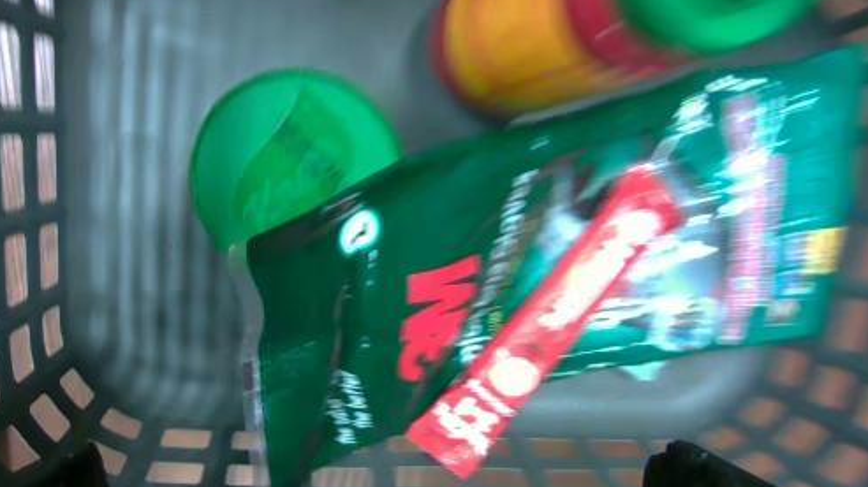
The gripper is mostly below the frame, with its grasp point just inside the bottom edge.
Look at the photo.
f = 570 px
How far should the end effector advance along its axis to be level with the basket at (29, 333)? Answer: 11.6 cm
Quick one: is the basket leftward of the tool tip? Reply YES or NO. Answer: YES
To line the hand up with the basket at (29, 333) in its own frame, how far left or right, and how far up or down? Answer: left by 13.8 cm, down by 4.7 cm
